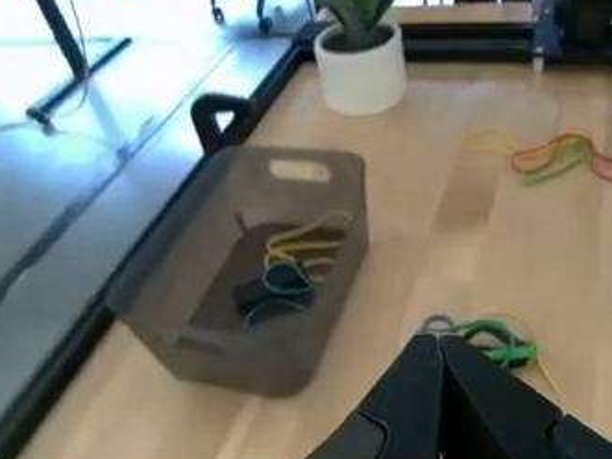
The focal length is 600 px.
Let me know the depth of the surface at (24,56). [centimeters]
354.9 cm
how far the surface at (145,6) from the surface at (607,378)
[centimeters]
393.7 cm
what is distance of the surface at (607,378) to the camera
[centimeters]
38.0 cm
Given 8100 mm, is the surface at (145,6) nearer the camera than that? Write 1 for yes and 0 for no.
1
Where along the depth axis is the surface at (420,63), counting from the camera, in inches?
30.0 in
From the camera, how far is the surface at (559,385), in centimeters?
38.5 cm
